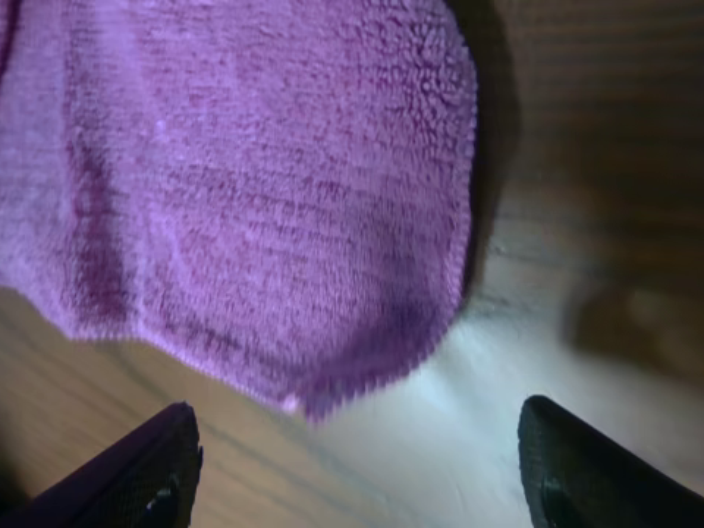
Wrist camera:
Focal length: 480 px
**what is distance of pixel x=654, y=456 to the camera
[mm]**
I'd say 102 millimetres.

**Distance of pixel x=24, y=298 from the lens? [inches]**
I'd estimate 9.1 inches.

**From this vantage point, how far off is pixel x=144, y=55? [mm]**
141 millimetres from the camera.

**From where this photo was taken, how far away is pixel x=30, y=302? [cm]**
22.9 centimetres, roughly.

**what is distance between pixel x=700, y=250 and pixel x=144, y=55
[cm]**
Close to 15.0 centimetres.

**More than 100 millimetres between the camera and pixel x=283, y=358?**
Yes

